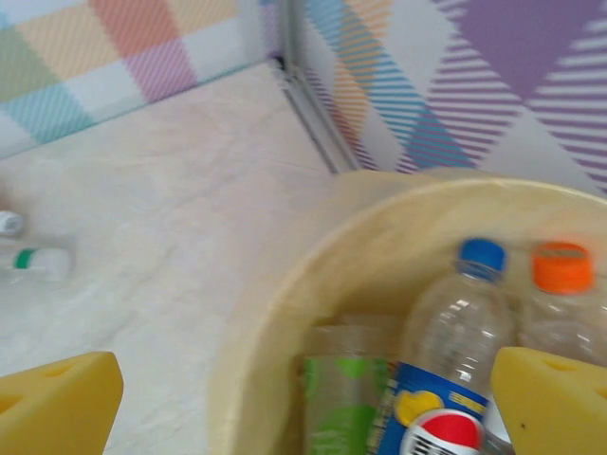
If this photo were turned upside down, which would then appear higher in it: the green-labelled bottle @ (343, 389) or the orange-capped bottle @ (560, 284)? the green-labelled bottle
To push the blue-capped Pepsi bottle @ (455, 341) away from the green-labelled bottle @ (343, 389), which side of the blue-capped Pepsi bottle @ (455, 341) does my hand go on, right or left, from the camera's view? left
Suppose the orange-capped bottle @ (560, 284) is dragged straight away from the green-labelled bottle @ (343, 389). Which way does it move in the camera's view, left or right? right
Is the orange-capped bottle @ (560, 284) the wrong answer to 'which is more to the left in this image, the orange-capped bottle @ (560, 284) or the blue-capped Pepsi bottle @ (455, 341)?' yes
